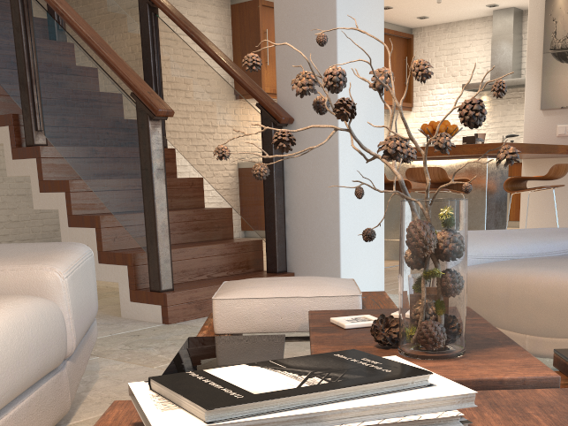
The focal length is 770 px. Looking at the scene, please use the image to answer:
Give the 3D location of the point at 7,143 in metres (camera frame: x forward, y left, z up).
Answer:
(4.76, 1.62, 0.39)

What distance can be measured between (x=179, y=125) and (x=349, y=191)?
131 centimetres

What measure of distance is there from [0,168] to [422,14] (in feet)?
19.2

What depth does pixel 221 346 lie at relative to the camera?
72.6 inches

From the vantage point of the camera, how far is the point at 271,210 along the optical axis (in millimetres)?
4632

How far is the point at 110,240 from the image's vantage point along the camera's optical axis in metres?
4.27

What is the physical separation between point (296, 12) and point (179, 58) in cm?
92

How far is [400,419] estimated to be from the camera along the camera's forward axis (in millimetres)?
876

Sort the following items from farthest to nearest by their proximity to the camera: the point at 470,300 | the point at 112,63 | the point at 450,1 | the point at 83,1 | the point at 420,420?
1. the point at 450,1
2. the point at 83,1
3. the point at 112,63
4. the point at 470,300
5. the point at 420,420

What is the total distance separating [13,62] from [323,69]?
1778 millimetres

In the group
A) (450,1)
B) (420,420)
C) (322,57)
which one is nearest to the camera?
(420,420)

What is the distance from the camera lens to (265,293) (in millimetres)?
2074

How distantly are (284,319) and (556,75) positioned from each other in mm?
6552

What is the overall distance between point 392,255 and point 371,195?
7.00ft

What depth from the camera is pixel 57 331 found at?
211 cm

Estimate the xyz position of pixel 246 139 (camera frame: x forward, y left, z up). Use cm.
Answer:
(479, 22, 42)

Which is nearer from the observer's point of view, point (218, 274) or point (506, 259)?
point (506, 259)

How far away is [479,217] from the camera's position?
6138 mm

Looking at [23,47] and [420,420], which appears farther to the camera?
[23,47]

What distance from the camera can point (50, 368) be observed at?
6.82 ft

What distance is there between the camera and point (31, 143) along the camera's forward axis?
4.61 m

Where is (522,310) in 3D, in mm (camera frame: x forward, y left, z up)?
(2220, -697, -279)

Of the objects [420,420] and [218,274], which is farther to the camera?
[218,274]
